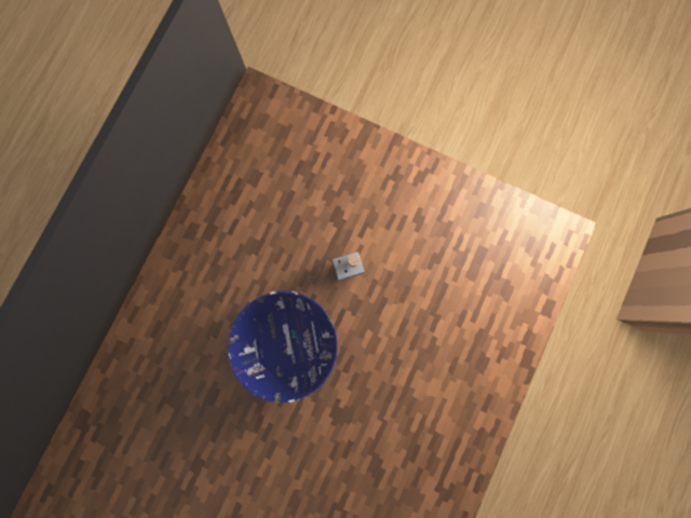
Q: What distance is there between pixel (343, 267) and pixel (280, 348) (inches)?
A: 10
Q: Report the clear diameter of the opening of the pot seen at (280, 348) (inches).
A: 10
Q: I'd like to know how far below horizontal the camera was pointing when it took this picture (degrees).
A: 83
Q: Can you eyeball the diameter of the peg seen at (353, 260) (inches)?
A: 1
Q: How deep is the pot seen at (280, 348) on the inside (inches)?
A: 4
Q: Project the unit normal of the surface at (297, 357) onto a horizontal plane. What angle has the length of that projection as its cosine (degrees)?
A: 90
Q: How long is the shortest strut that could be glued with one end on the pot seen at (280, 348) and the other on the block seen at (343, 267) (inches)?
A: 3
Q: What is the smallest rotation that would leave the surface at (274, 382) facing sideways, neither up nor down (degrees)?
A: 32
